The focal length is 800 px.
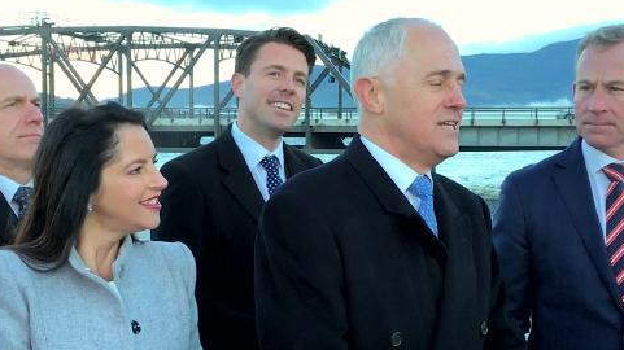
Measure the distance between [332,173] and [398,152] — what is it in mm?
206

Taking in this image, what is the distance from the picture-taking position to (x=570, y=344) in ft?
9.54

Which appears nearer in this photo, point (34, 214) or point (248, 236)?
point (34, 214)

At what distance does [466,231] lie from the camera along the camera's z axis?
2.38 meters

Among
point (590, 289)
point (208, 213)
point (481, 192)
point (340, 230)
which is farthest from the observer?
point (481, 192)

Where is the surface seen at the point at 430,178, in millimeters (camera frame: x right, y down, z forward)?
(357, 10, 2406)

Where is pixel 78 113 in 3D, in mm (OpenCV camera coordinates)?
(-708, -187, 2431)

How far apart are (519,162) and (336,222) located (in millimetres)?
79642

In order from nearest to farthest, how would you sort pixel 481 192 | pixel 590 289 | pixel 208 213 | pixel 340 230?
pixel 340 230 < pixel 590 289 < pixel 208 213 < pixel 481 192

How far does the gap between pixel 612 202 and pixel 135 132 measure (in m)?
1.75

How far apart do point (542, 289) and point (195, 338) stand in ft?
4.34

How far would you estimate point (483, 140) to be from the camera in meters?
35.5

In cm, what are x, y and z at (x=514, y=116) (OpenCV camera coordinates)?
(899, -262, 3535)

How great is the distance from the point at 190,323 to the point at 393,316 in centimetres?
71

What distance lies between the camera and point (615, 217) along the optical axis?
293 centimetres

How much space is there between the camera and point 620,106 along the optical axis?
2.89 meters

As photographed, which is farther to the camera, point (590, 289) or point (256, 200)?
point (256, 200)

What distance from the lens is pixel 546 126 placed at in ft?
113

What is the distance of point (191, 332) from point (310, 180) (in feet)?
2.25

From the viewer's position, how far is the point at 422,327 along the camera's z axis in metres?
2.17

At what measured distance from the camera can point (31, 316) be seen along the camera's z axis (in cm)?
216

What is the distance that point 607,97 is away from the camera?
114 inches

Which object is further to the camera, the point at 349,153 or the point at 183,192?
the point at 183,192
